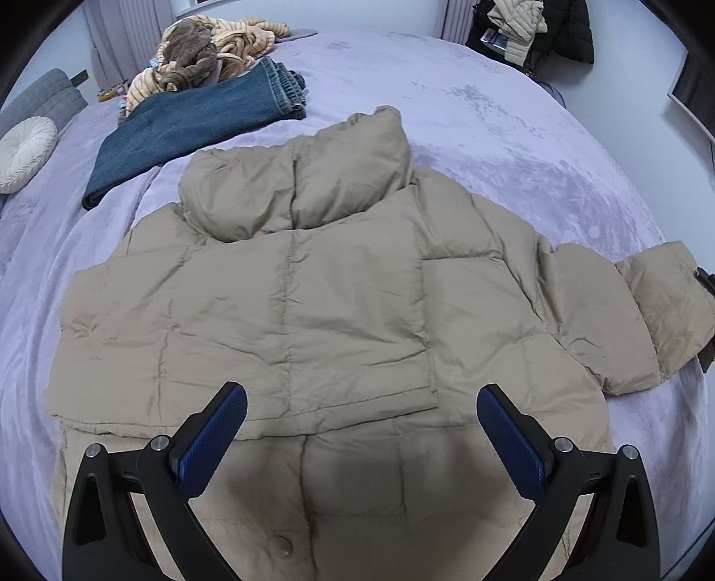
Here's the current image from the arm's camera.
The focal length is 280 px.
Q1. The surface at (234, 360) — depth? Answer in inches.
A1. Close to 6.5 in.

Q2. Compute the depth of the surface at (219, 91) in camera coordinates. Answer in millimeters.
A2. 349 mm, roughly.

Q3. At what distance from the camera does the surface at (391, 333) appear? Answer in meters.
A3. Estimated at 0.184 m.

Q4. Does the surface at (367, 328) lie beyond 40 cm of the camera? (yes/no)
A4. no

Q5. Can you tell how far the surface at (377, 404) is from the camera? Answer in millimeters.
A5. Somewhere near 164 mm.

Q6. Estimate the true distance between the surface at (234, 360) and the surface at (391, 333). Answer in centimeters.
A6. approx 10.6 cm

